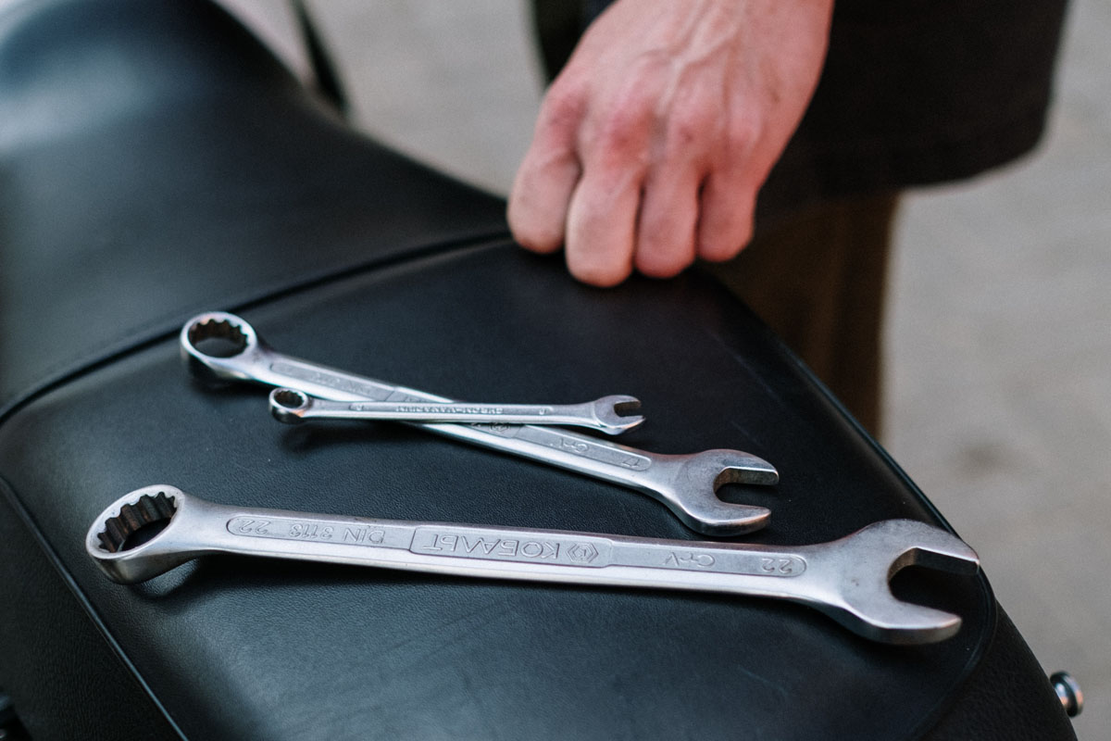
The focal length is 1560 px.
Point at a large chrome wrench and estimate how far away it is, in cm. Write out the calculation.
Position in the image: (545, 558)
Endpoints: (93, 525), (972, 572)
Apparent size = sqrt((972 - 93)^2 + (572 - 525)^2) = 880 px
Actual size ≈ 26.3 cm
Distance = focal length * actual size / apparent size = 1560 * 26.3 / 880 = 46.6 cm
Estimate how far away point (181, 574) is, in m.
0.478
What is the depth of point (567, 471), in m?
0.503
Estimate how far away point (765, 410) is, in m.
0.522
